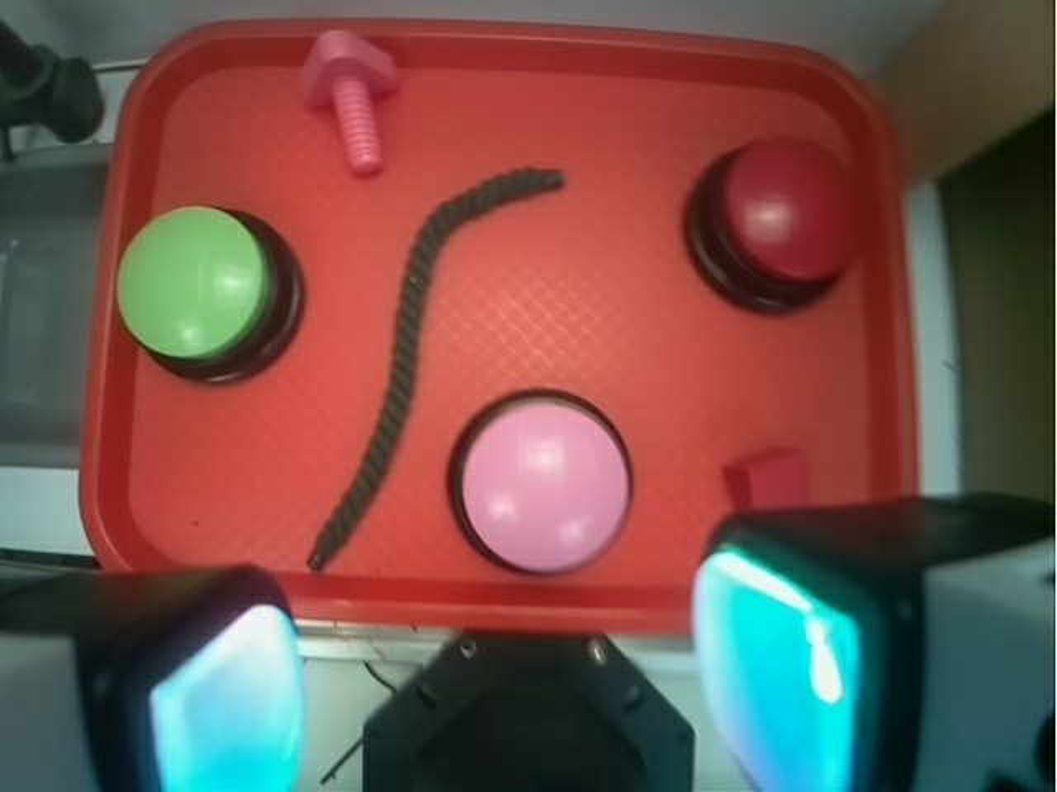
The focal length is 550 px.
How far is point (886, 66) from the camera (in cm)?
27.3
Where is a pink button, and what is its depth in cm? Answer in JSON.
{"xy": [542, 480], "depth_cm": 23.2}
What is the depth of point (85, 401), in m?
0.256
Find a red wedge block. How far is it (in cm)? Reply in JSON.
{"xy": [767, 477], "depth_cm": 25.0}
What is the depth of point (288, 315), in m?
0.262
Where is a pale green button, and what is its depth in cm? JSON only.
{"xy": [199, 286], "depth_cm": 23.9}
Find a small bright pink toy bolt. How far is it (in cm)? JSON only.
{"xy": [354, 94], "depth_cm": 25.8}
